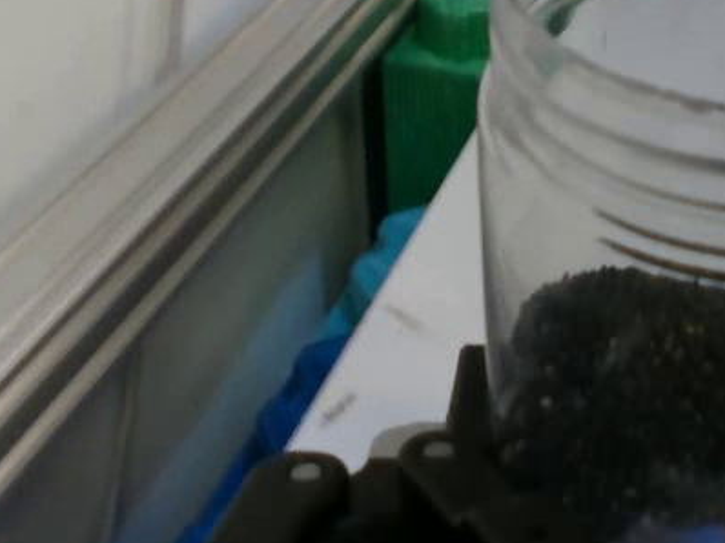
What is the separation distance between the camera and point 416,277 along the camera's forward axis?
46.9 centimetres

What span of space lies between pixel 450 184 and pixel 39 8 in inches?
8.77

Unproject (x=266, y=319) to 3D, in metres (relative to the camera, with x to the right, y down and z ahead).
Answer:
(-0.076, 0.038, 0.891)

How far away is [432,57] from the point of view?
2.605 ft

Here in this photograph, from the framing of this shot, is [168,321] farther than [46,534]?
Yes

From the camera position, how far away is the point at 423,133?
83.0cm

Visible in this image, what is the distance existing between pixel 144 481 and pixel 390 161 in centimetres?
29.8

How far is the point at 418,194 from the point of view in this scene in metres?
0.874

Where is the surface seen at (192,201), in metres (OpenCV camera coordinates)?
(-0.085, -0.035, 0.557)

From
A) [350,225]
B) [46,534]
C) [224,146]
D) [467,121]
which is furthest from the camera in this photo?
[350,225]

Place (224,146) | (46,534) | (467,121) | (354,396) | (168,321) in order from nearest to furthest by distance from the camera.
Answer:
(354,396) < (224,146) < (46,534) < (168,321) < (467,121)

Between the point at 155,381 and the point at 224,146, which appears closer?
the point at 224,146

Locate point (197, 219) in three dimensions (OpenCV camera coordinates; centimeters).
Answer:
(-8.3, -2.7, 56.7)

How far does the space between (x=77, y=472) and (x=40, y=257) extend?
206 mm

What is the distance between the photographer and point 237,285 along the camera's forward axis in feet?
2.708

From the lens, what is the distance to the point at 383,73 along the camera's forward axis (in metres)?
0.808

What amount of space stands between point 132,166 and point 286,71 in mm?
119

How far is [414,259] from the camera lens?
479 millimetres

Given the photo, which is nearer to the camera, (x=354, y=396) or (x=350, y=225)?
(x=354, y=396)

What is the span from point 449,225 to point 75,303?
165mm

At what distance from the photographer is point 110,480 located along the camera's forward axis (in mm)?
699

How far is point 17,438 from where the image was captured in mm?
474

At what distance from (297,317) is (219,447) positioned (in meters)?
0.139
